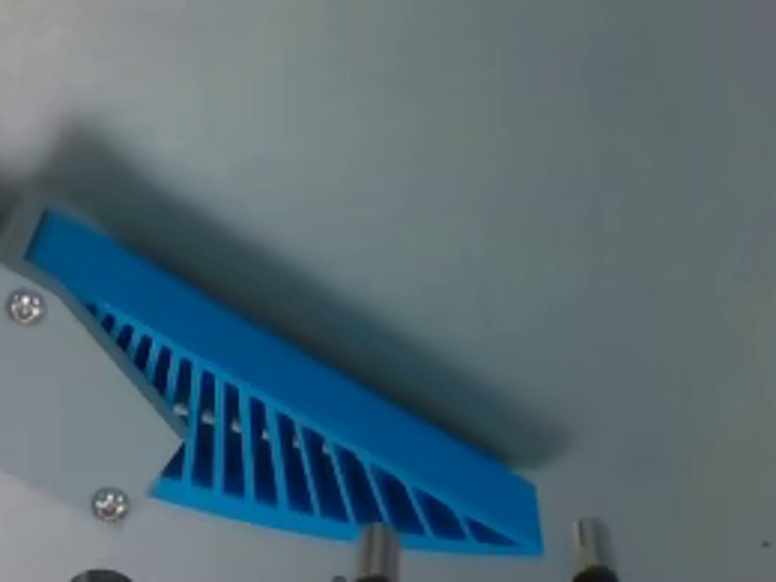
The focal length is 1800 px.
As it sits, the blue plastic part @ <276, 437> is 3 cm tall.
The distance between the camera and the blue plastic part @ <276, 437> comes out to 37 cm.
